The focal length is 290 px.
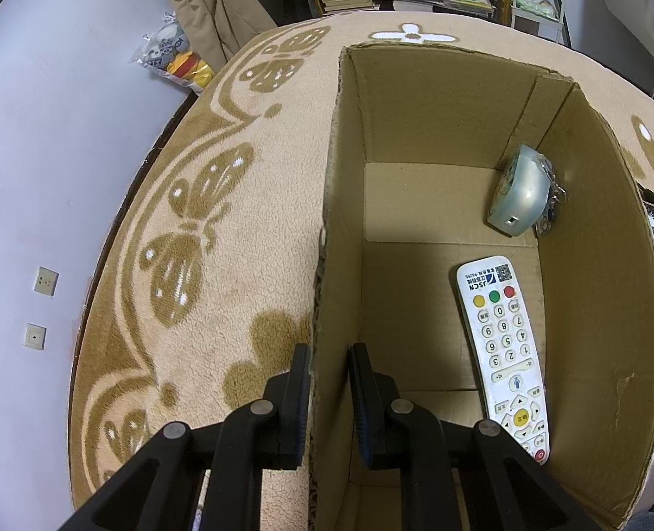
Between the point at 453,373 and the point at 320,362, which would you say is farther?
the point at 453,373

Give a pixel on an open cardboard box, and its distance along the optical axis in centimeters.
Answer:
(425, 111), 15.5 centimeters

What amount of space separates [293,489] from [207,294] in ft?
0.57

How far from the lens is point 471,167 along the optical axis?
199 mm

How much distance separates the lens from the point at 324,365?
0.09 metres

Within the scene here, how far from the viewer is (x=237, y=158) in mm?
279

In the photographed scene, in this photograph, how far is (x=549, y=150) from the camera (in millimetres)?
142

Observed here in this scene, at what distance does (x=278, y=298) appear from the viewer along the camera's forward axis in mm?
212

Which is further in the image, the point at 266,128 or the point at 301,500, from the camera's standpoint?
the point at 266,128

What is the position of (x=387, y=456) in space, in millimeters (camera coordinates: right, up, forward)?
(16, -50, 62)

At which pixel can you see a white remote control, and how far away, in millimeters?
(504, 357), 143 millimeters

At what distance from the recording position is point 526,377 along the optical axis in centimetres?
13.5

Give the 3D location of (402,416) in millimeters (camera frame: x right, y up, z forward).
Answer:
(22, -43, 71)

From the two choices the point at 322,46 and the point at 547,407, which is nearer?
the point at 547,407

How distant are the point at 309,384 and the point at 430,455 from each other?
0.04 meters

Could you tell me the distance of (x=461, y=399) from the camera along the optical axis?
0.15 meters

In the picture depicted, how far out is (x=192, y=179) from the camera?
0.29 meters

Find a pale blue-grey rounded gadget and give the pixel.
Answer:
(520, 190)

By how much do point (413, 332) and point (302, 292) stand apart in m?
0.08

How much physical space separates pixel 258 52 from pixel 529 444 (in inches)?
23.40
